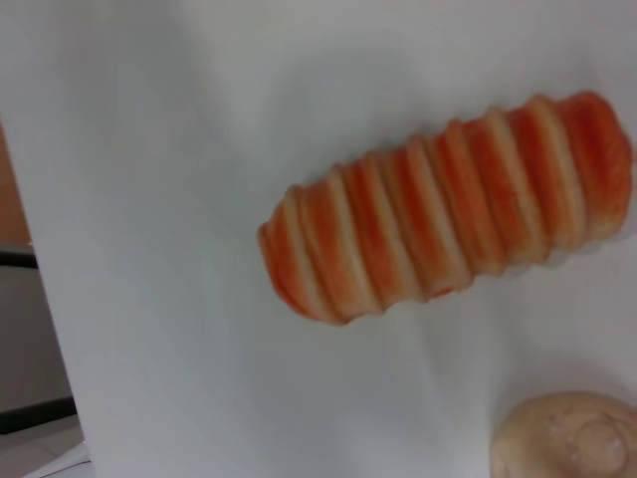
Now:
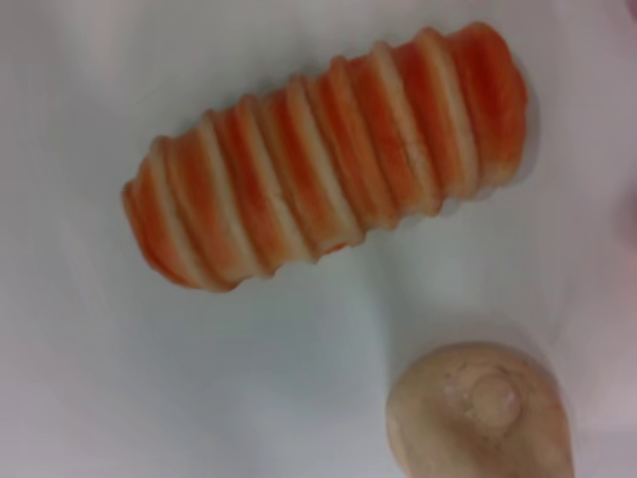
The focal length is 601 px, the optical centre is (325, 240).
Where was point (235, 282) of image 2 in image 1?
[350, 317]
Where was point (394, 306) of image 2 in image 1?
[499, 349]
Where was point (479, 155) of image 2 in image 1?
[587, 207]
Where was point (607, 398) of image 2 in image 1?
out of view
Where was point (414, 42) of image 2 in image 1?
[526, 106]
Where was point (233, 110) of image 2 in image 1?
[358, 163]
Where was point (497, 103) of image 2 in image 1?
[604, 159]
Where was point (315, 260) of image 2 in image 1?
[425, 299]
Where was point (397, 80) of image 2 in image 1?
[510, 137]
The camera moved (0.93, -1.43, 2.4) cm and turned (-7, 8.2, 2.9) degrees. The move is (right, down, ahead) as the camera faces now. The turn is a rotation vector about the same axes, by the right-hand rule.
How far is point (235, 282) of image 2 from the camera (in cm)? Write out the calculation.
Match in image 1: (350, 317)
Lens distortion: small
Corrected for the turn = (350, 317) rotated by (7, -8.2, -2.9) degrees = (266, 244)
Shift in y = 244 - 282 = -38 px
Pixels from centre = 244 - 240 = 4 px
Depth = (focal length × move down - pixels from centre × move ahead) / shift = (601 × (-1.43) - 4 × 2.4) / (-38) = (-859.43 - 9.6) / (-38) = -869.03 / (-38) = 22.9 cm
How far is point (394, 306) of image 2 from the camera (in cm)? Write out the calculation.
Match in image 1: (499, 349)
Lens distortion: small
Corrected for the turn = (499, 349) rotated by (7, -8.2, -2.9) degrees = (410, 266)
Shift in y = 266 - 306 = -40 px
Pixels from centre = 266 - 240 = 26 px
Depth = (focal length × move down - pixels from centre × move ahead) / shift = (601 × (-1.43) - 26 × 2.4) / (-40) = (-859.43 - 62.4) / (-40) = -921.83 / (-40) = 23.0 cm
